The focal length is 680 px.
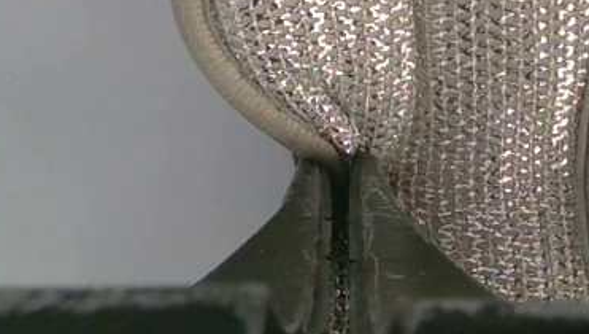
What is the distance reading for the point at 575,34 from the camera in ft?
0.456

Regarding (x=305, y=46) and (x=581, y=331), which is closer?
(x=581, y=331)

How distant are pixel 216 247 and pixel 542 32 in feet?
0.689

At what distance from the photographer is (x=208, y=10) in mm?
138

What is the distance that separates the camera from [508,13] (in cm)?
13.8

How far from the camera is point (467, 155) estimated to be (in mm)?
147

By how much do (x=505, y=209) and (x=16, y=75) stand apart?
21.3 centimetres

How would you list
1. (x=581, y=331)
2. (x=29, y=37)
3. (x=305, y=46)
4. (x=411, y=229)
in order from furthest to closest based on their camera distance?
1. (x=29, y=37)
2. (x=305, y=46)
3. (x=411, y=229)
4. (x=581, y=331)

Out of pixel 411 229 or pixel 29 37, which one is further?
pixel 29 37

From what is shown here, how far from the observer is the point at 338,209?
0.109 metres

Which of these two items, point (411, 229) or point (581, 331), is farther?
point (411, 229)

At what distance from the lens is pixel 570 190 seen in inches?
5.79

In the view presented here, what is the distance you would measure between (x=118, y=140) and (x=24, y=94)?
0.043 meters

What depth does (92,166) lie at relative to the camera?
0.979 feet

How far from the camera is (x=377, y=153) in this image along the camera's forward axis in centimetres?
14.4

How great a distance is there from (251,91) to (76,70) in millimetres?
184

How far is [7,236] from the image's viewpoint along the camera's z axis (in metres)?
0.269

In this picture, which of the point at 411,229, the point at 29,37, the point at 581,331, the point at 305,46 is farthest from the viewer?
the point at 29,37

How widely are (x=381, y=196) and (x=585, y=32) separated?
0.063 m

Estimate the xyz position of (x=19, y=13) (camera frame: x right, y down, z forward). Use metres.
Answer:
(-0.113, -0.064, 0.286)

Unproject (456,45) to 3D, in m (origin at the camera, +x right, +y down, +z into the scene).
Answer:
(0.034, -0.026, 0.140)

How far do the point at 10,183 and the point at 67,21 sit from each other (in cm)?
7.4

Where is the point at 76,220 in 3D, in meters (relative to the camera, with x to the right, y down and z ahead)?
(-0.087, 0.021, 0.289)
